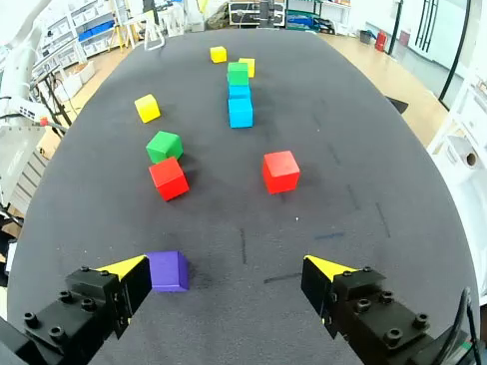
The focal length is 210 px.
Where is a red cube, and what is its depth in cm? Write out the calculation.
Position in the image: (281, 173)
Endpoints: (277, 152), (285, 190)
Span in the image = sqrt((285 - 277)^2 + (190 - 152)^2) = 39 px
Physical span: about 4.0 cm
Depth = focal length * physical span / span in the image = 210 * 4.0 / 39 = 21.5 cm
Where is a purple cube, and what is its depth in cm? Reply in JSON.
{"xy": [169, 264], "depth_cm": 15.1}
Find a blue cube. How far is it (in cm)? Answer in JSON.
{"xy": [240, 107], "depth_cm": 26.5}
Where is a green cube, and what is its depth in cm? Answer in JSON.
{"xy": [164, 147], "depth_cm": 22.8}
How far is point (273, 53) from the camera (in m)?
0.454
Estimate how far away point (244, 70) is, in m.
0.274
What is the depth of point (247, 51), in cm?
46.4
